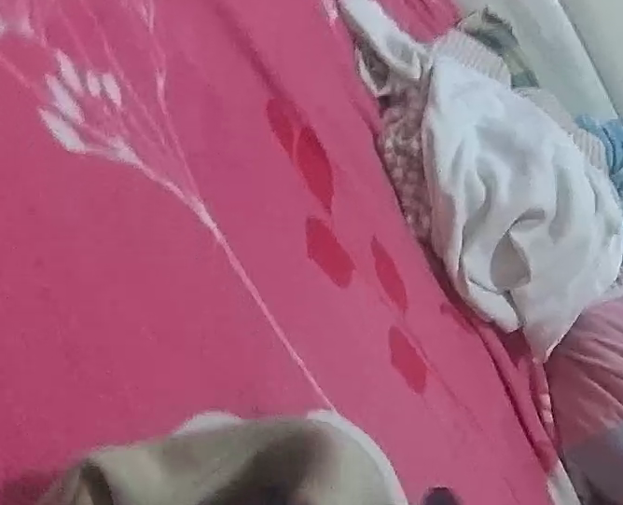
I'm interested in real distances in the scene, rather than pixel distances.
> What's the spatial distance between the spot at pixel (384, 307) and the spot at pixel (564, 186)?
25.0 cm.
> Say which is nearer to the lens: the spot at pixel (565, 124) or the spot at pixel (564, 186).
The spot at pixel (564, 186).
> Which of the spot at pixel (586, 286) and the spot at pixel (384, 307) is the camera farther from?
The spot at pixel (586, 286).
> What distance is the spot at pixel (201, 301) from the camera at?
29.3 cm.
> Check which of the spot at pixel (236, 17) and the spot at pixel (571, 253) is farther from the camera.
The spot at pixel (571, 253).
